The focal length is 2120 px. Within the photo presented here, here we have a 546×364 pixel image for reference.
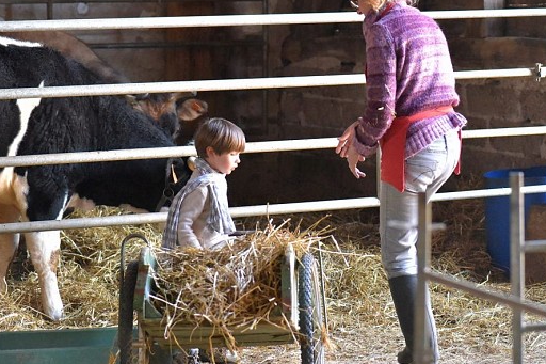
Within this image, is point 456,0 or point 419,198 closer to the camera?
point 419,198

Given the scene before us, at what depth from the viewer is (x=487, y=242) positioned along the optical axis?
42.7ft

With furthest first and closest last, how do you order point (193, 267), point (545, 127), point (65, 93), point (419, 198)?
point (545, 127)
point (65, 93)
point (193, 267)
point (419, 198)

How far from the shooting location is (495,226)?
41.9 ft

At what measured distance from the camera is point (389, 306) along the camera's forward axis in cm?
1124

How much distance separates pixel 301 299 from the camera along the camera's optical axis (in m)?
7.36

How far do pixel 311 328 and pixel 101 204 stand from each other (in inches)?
193

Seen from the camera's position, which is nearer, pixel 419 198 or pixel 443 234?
pixel 419 198

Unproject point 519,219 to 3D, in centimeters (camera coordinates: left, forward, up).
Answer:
(-53, 453, -8)

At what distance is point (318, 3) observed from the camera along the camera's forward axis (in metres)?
18.3

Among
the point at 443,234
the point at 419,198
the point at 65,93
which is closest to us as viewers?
the point at 419,198

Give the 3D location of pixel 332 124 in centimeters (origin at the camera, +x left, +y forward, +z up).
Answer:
(-52, 1868, 51)

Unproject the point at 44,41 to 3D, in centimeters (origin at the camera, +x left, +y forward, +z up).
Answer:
(173, 1606, 106)

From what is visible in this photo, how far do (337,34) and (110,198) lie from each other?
21.9 feet

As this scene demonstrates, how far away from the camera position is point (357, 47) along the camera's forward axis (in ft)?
57.8

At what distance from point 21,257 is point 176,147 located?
10.1 feet

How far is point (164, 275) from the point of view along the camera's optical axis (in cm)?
731

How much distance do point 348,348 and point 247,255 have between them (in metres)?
2.67

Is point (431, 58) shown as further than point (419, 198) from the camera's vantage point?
Yes

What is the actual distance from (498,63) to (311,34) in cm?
449

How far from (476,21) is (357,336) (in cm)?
527

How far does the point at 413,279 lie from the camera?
8151mm

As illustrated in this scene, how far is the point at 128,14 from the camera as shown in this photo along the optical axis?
19.3 meters
